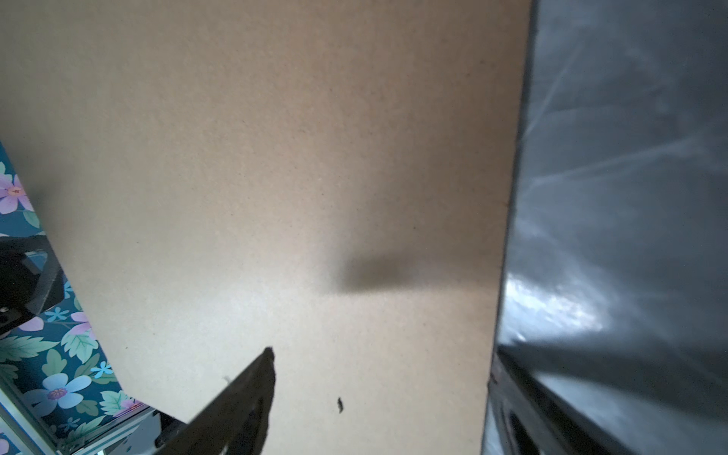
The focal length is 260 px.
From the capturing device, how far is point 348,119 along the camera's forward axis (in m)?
0.084

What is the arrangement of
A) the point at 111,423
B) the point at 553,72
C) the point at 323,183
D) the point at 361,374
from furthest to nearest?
1. the point at 111,423
2. the point at 361,374
3. the point at 323,183
4. the point at 553,72

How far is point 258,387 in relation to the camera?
0.265ft

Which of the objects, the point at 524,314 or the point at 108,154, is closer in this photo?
the point at 524,314

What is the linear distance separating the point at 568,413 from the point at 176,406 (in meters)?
0.353

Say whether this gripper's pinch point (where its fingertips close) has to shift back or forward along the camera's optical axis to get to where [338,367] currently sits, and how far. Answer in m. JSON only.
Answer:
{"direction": "forward", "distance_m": 0.035}

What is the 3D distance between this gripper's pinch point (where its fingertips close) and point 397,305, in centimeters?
2.2

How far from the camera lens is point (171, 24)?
0.353 ft

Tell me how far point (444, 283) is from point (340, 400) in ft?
0.317

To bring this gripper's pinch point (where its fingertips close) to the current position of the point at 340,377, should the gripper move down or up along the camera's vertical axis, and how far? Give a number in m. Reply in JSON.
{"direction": "down", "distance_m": 0.026}

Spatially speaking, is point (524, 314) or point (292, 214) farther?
point (292, 214)

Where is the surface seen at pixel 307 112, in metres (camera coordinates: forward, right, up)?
(0.090, -0.026, 0.036)

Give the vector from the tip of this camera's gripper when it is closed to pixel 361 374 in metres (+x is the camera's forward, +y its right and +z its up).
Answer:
(0.028, -0.008, -0.019)

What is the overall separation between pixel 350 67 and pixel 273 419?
0.692ft

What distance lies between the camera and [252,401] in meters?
0.078

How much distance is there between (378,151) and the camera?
3.30 inches

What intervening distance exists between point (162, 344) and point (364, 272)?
9.53 inches

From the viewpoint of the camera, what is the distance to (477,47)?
64 millimetres

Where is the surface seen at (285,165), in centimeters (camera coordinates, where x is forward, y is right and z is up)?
(10.2, -3.8, 2.1)

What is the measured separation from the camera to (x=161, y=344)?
229 mm

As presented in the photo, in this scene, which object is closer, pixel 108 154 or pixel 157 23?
pixel 157 23

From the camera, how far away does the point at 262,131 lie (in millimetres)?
102

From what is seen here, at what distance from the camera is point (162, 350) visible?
0.232m

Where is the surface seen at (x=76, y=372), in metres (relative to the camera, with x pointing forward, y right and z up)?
(0.539, -0.641, -0.301)

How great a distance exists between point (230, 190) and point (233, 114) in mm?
33

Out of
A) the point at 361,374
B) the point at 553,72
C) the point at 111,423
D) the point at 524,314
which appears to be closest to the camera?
the point at 553,72
